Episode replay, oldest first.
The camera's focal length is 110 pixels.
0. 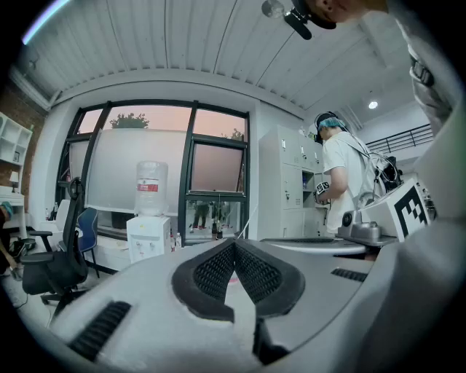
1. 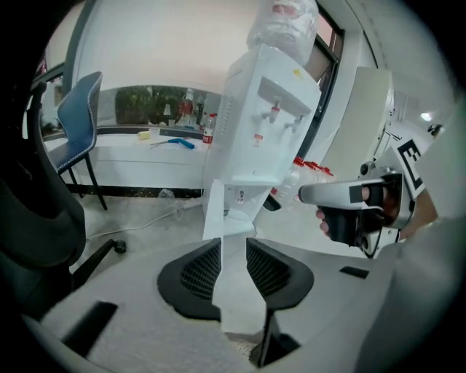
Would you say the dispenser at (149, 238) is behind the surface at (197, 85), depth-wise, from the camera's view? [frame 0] nope
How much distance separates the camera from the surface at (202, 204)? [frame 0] around 5.0 ft
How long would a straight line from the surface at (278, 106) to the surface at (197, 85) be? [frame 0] around 4.6 ft
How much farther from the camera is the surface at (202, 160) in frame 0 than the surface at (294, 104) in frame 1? 4.1 ft
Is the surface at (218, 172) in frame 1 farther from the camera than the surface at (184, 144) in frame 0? nope
